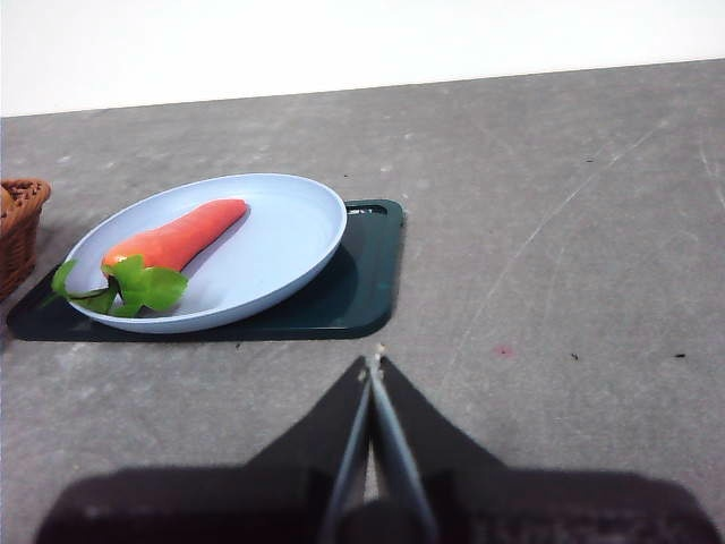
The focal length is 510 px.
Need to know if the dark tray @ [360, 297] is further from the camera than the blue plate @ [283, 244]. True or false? false
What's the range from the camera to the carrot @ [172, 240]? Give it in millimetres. Approximately 353 millimeters.
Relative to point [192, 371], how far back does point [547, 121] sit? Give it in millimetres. 248 millimeters, approximately.
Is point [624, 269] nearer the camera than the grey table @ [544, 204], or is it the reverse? Point [624, 269] is closer.
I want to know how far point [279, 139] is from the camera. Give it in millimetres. Point [279, 139] sits about 606 millimeters away.
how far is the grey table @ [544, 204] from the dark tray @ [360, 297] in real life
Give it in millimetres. The distance is about 178 millimeters.
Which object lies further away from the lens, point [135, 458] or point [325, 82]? Farther: point [325, 82]
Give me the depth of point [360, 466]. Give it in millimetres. Depth: 105 millimeters.
